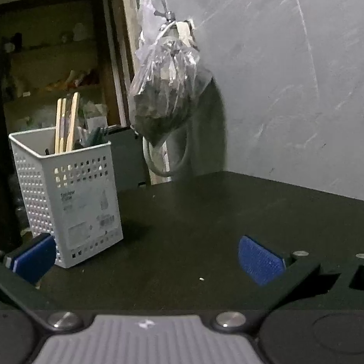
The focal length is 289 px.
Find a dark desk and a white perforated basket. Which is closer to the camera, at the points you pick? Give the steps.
Dark desk: at (259, 219), depth ≈ 40.1 cm
White perforated basket: at (70, 196), depth ≈ 33.6 cm
Compare the depths: 33.6 < 40.1
Answer: white perforated basket
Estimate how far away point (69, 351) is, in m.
0.043
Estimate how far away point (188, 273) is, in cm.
29.0
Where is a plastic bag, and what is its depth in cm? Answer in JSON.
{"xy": [163, 92], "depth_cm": 70.2}
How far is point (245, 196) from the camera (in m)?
0.523
